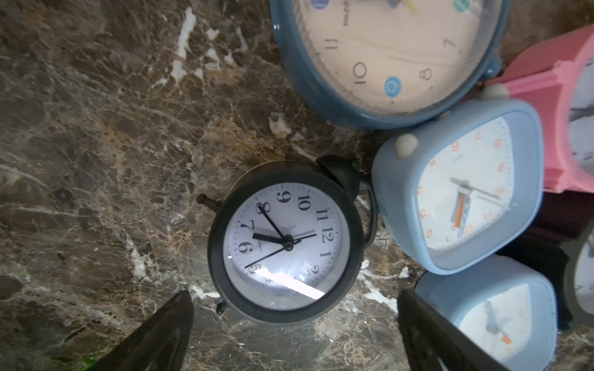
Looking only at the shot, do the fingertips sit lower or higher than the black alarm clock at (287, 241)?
Lower
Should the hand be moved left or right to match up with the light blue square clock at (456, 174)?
Right
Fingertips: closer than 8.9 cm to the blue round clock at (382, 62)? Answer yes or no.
No
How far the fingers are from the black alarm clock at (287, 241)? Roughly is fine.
3 cm
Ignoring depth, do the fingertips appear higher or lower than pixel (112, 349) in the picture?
Higher
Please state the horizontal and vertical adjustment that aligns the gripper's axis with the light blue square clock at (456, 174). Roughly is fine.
10 cm to the right / 4 cm up
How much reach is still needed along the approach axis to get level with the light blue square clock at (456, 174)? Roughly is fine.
5 cm
